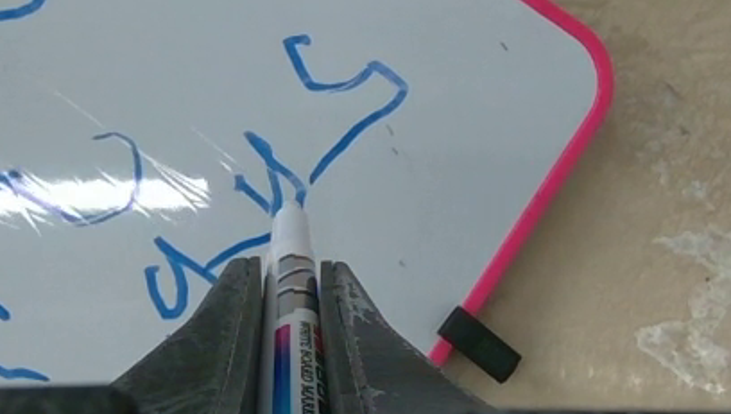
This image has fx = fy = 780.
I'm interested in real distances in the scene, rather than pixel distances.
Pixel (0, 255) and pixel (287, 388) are 20.6 centimeters apart.
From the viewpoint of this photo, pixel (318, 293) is 12.9 centimeters away.
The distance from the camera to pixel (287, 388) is 10.6 centimeters.
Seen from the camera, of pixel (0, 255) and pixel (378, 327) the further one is pixel (0, 255).
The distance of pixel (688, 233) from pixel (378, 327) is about 22.9 centimeters.
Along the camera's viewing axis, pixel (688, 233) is 30.3 centimeters out.
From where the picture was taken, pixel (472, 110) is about 28.8 centimeters away.
